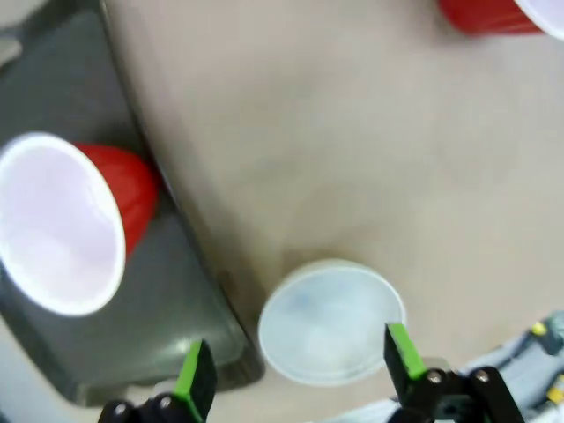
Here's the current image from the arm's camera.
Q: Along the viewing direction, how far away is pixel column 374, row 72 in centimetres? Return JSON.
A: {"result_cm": 22.6}
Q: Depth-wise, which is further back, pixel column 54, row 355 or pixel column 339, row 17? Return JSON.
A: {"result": "pixel column 54, row 355"}
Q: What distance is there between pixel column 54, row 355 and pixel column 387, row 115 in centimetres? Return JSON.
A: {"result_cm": 41.2}
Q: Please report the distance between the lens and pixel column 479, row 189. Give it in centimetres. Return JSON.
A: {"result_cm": 27.1}
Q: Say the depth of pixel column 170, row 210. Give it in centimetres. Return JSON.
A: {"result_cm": 23.7}
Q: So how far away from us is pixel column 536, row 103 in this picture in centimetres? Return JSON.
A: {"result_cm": 25.1}
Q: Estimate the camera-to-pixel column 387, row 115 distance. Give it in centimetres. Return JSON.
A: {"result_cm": 23.8}
